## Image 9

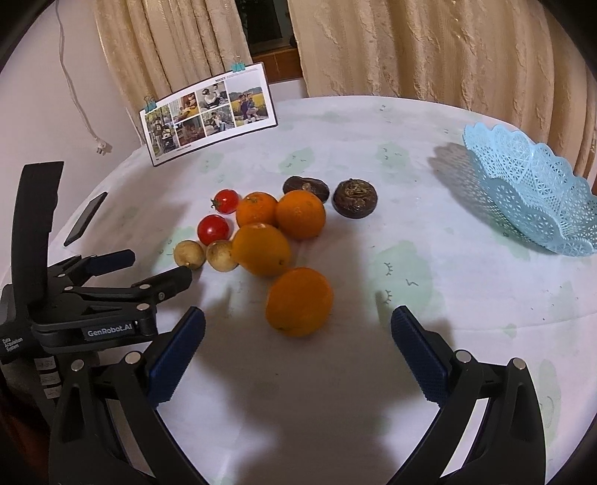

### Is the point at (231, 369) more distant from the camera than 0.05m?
Yes.

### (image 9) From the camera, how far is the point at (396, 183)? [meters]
0.214m.

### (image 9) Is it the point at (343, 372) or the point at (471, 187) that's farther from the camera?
The point at (471, 187).

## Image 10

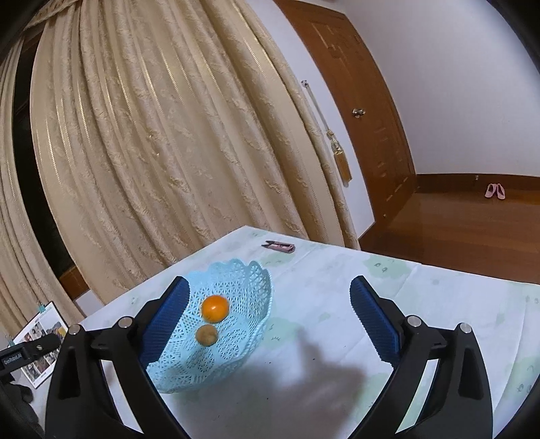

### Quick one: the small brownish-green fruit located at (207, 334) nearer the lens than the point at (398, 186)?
Yes.

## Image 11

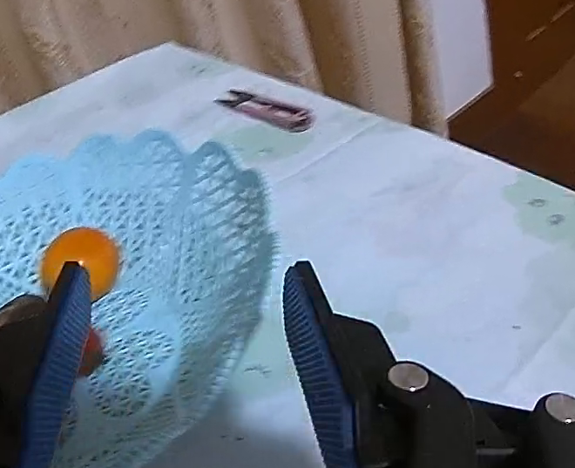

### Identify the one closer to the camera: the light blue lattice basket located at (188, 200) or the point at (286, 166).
The light blue lattice basket located at (188, 200).

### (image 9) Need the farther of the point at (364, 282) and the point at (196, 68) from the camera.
The point at (196, 68).

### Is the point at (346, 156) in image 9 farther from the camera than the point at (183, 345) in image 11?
Yes.

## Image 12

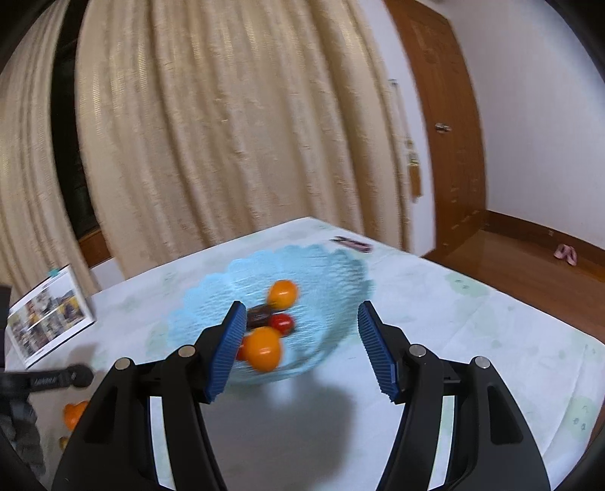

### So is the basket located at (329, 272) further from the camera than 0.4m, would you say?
No.

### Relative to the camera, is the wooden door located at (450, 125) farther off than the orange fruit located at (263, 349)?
Yes.

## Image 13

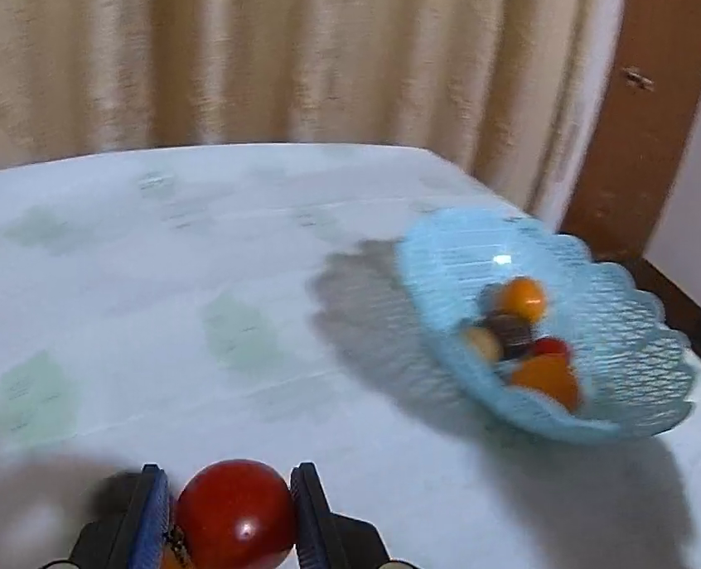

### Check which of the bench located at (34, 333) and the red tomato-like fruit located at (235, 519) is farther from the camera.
The bench.

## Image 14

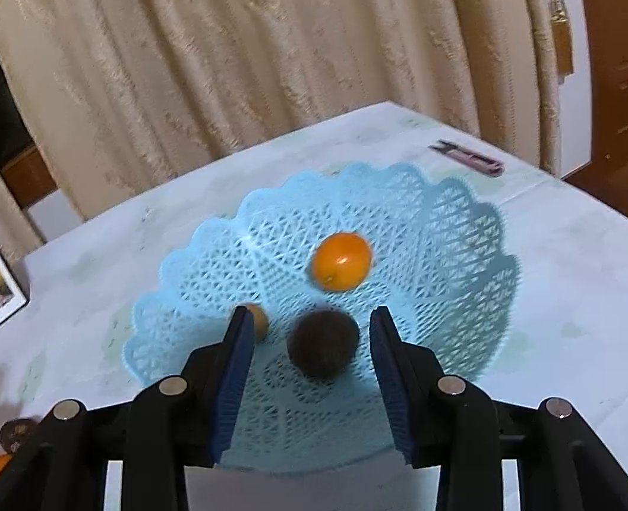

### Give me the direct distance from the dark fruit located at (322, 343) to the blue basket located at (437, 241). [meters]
0.095m.

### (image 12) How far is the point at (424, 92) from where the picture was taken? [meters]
1.037m.

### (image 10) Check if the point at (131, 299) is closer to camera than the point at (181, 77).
Yes.

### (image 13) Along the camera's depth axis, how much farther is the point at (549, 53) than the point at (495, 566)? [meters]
0.701m.

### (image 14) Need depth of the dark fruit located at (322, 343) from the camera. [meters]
0.180m.

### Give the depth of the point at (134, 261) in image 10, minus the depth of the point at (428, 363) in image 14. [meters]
0.510m.

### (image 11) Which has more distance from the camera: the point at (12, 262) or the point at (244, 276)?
The point at (12, 262).

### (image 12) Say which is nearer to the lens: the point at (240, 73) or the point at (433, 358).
The point at (433, 358).

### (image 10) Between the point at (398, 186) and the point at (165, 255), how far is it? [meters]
1.839m.

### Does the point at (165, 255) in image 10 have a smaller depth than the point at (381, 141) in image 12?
Yes.

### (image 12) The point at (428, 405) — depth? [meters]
0.047m.

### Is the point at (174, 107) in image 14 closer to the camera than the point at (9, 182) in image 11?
No.

